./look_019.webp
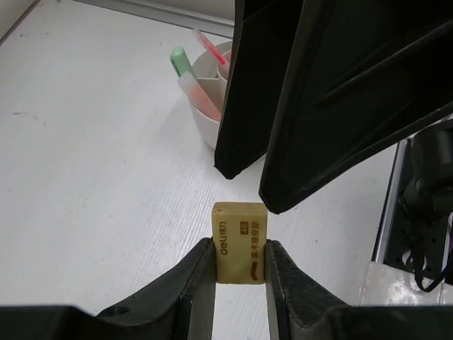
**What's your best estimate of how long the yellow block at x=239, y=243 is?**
~0.033 m

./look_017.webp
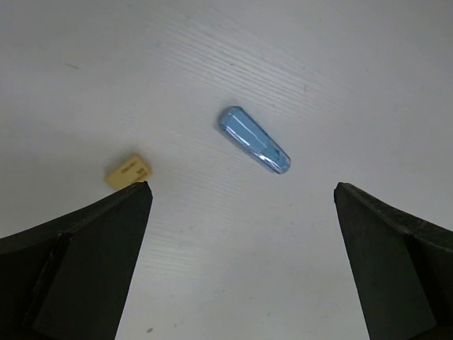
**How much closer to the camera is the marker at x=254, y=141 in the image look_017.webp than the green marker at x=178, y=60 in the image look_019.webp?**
0.116 m

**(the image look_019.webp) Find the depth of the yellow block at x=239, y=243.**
~0.136 m

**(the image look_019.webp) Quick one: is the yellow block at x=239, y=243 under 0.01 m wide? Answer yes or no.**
no

